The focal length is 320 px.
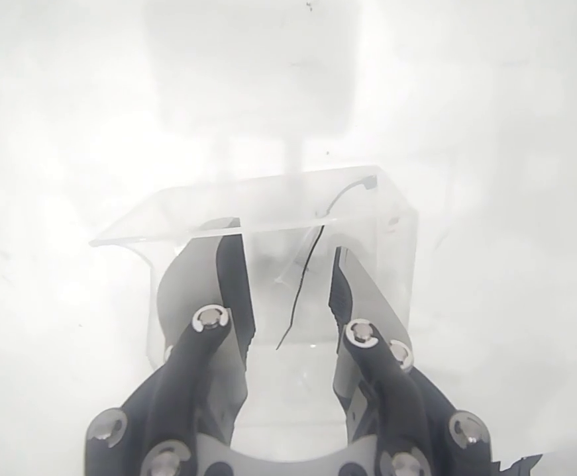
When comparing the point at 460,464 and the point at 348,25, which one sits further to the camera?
the point at 348,25

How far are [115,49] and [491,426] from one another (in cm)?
27.3

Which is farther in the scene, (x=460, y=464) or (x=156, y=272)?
(x=156, y=272)

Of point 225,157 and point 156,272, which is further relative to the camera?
point 156,272

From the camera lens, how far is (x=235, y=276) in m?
0.109

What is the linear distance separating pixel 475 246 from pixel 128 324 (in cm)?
17.1

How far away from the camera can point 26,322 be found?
166 millimetres

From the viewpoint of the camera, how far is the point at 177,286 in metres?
0.100

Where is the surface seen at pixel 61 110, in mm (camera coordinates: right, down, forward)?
(-84, -47, 116)

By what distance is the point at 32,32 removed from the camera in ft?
0.343

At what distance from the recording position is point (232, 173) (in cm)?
12.3

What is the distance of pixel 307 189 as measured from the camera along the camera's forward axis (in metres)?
0.123

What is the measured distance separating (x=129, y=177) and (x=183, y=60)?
0.049 metres

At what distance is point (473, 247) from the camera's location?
0.132m

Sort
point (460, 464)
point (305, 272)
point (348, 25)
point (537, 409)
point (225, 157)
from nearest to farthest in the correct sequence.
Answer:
point (460, 464) → point (348, 25) → point (225, 157) → point (305, 272) → point (537, 409)

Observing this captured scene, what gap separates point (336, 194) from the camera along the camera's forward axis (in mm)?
123

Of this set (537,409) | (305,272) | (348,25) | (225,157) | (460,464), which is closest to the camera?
(460,464)

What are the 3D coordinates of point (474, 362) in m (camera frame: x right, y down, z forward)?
(0.100, 0.066, 0.162)

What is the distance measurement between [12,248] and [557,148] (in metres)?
0.234

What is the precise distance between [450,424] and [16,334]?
0.720ft

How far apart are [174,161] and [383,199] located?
3.22 inches

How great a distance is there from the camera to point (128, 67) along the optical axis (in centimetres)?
10.9

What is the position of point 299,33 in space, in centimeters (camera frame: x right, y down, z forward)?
(0.3, -6.4, 10.2)
